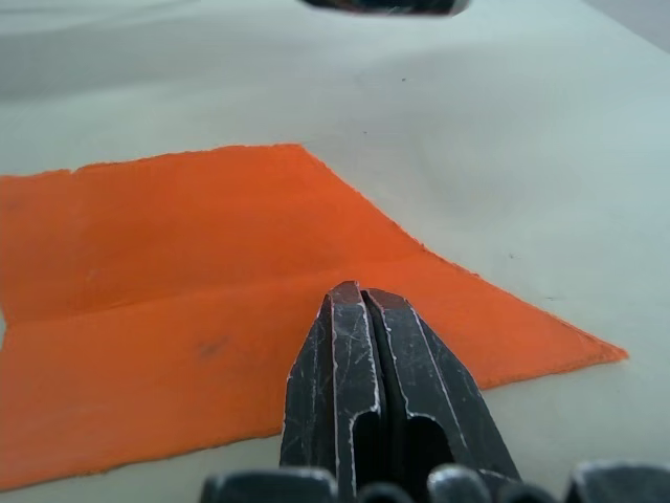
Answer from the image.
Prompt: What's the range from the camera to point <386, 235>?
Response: 125 millimeters

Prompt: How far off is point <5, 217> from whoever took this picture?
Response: 128 millimeters

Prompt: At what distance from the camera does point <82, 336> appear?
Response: 101 millimeters

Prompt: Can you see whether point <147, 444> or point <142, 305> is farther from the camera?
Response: point <142, 305>

